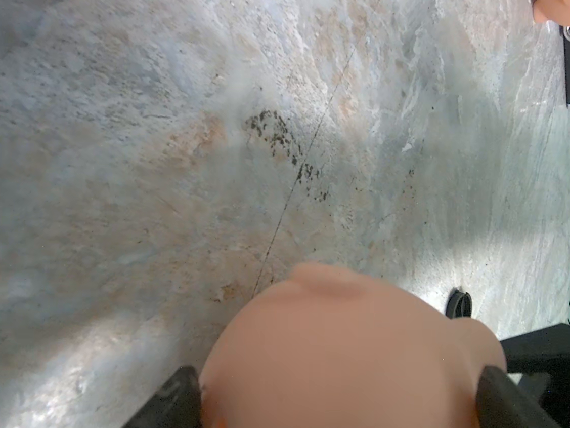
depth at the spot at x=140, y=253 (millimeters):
132
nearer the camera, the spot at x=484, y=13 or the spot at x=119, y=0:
spot at x=119, y=0
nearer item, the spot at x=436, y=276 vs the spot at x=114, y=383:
spot at x=114, y=383
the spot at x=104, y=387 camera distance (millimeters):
132
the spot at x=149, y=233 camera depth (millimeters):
133
